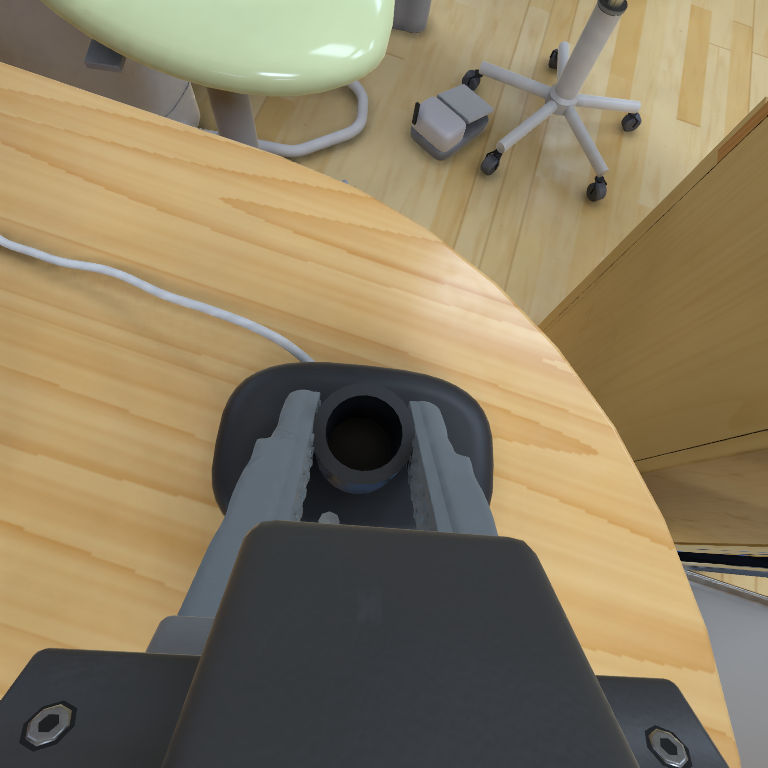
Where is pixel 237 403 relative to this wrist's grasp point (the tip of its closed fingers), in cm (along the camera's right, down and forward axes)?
(-4.8, -0.5, 0.7)

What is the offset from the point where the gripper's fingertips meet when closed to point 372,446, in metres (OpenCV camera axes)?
(0.003, 0.011, 0.003)

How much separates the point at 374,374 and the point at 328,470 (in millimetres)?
56

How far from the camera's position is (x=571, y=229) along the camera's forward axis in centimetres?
121.9

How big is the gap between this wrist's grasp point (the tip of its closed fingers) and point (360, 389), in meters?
0.023

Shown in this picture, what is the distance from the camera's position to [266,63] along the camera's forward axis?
1.539 feet

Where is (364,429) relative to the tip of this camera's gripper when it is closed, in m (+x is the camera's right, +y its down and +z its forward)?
(0.000, 0.005, 0.005)

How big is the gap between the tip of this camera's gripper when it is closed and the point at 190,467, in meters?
0.105

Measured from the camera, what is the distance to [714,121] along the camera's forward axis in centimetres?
140.6

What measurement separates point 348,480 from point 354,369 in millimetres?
58

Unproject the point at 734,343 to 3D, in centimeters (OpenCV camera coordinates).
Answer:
(32.8, -3.8, 43.3)

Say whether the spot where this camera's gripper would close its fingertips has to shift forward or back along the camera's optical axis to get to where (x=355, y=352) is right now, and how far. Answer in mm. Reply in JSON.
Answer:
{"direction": "forward", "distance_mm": 82}

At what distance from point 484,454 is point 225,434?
98 mm

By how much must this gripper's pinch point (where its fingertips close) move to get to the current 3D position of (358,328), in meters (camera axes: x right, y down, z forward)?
(-0.006, -0.043, 0.087)

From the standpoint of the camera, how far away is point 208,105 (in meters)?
1.214

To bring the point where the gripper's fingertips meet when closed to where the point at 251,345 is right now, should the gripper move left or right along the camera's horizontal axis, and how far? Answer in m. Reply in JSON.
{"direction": "left", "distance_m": 0.062}

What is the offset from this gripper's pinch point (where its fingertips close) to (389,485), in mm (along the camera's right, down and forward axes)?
(10, 25, 2)

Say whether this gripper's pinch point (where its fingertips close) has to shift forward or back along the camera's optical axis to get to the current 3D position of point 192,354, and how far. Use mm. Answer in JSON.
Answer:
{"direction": "forward", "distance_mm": 72}

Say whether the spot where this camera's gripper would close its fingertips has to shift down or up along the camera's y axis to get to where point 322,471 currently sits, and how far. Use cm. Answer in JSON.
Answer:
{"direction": "down", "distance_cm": 1.8}

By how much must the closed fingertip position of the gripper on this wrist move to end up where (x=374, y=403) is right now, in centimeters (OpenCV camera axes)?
(0.5, -0.5, -1.4)
